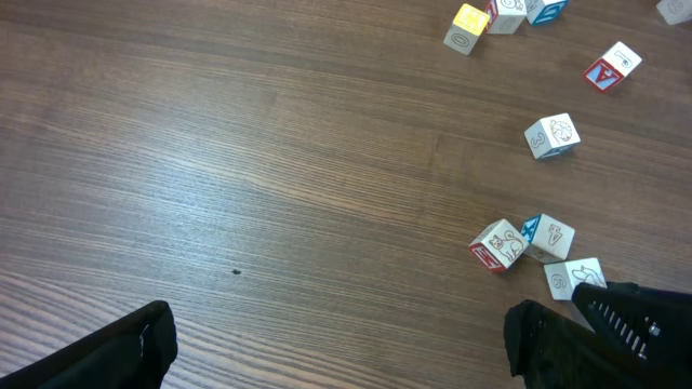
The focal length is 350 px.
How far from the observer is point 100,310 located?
28.6 cm

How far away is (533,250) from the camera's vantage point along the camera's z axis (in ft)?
0.977

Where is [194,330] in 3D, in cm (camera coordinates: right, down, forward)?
(-12.5, 11.0, 28.5)

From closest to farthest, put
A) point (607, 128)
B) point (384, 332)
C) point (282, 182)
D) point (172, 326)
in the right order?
1. point (172, 326)
2. point (384, 332)
3. point (282, 182)
4. point (607, 128)

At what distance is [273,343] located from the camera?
0.286 m

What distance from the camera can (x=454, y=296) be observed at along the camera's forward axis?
0.992ft

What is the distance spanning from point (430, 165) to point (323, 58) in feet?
0.510

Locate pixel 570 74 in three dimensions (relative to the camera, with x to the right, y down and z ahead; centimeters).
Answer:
(23.9, -13.0, 37.1)

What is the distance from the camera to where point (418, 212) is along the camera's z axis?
0.321m

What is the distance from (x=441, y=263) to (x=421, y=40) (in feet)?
0.768

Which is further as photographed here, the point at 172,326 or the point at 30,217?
the point at 30,217

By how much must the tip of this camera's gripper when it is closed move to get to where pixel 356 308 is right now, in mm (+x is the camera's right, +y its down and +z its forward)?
(9, 61, 201)

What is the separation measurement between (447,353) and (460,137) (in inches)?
7.78

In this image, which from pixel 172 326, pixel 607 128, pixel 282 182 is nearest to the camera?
pixel 172 326

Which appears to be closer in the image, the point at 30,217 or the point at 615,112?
the point at 30,217

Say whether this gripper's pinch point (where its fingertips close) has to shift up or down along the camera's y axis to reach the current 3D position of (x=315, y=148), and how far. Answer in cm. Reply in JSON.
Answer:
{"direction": "up", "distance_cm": 7.8}

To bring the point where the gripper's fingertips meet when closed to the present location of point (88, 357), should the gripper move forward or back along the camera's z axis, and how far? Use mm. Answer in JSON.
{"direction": "back", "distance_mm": 30}

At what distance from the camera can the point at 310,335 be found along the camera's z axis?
0.947 ft

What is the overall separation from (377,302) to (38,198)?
0.313 m

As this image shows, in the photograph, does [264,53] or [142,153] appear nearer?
[142,153]

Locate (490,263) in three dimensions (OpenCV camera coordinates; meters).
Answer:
(0.122, 0.057, 0.297)

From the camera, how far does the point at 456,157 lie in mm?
338

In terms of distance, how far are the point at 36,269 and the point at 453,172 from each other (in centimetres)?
37.5

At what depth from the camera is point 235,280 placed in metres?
0.298

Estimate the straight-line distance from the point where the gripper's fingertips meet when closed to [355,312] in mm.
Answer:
210

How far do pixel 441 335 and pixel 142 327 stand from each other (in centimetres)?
26.2

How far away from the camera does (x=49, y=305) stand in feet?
0.937
